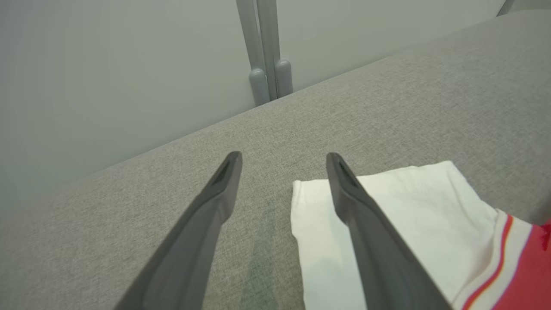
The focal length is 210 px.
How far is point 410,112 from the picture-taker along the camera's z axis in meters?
0.209

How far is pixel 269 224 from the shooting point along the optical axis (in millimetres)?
152

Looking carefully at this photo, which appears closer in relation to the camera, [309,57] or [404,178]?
[404,178]

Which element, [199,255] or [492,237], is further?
[492,237]

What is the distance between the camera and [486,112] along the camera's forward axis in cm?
19.8

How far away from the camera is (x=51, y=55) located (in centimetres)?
31.6

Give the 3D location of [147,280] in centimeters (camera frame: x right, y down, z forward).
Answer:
(-3.2, 3.4, 5.1)

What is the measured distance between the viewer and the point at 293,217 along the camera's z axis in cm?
15.4

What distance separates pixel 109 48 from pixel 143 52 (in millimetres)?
51

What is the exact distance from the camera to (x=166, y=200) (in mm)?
176

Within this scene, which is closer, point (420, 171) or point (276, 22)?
point (420, 171)

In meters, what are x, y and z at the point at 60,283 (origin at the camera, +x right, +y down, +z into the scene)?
(-0.158, 0.100, 0.141)

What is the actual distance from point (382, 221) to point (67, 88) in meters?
0.520

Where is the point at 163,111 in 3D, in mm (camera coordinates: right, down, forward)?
(-252, -83, 469)

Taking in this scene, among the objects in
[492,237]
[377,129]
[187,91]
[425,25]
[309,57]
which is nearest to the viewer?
[492,237]

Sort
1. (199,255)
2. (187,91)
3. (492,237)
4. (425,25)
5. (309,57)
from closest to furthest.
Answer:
1. (199,255)
2. (492,237)
3. (187,91)
4. (309,57)
5. (425,25)

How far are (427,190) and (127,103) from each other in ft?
1.685

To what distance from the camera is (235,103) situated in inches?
20.83

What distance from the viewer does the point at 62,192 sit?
20.3 cm

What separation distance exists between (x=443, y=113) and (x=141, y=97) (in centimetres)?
50.0

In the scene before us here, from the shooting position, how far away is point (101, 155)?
19.20 inches

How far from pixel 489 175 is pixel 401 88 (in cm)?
12.0

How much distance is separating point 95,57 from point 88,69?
1.08 inches
